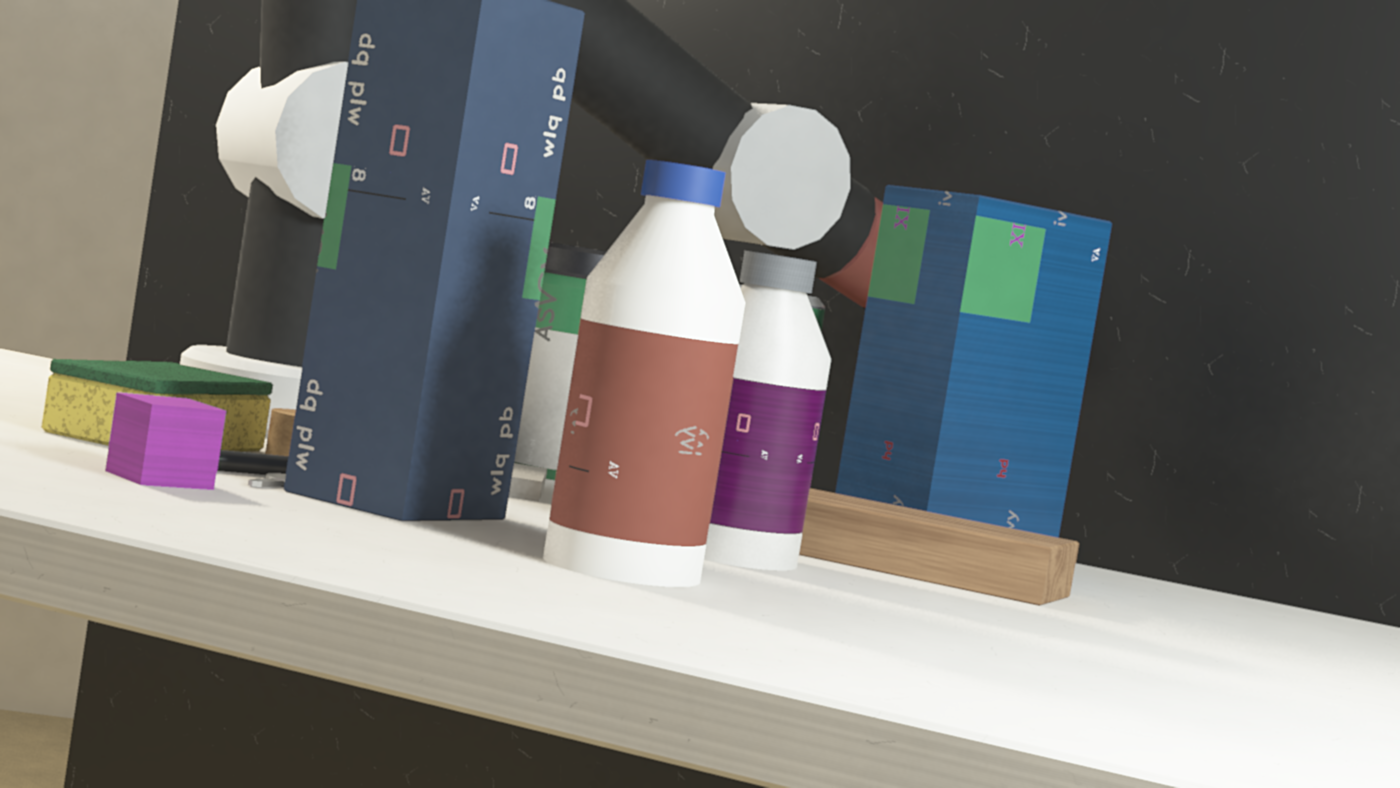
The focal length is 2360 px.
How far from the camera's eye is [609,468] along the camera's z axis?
85.9 cm

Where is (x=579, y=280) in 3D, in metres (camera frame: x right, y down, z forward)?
(-0.059, -0.056, 1.162)

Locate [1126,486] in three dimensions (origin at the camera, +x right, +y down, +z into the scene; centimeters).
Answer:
(27.2, 5.9, 150.6)

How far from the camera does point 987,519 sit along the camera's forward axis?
108.7cm

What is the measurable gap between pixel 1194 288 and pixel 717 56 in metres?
0.36

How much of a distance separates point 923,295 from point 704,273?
0.24m

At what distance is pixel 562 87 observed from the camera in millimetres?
966

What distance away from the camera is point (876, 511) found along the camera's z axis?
101.6cm

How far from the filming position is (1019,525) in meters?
1.10

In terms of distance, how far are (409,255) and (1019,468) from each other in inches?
12.75

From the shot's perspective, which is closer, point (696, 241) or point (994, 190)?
point (696, 241)

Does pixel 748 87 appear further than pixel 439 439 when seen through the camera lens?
Yes

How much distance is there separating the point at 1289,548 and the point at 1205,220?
0.21 meters

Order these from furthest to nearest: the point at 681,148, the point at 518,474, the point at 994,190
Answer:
the point at 994,190, the point at 681,148, the point at 518,474

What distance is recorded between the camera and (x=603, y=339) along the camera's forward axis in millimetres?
862

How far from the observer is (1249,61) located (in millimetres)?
1478

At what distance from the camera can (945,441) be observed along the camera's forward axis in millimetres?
1063
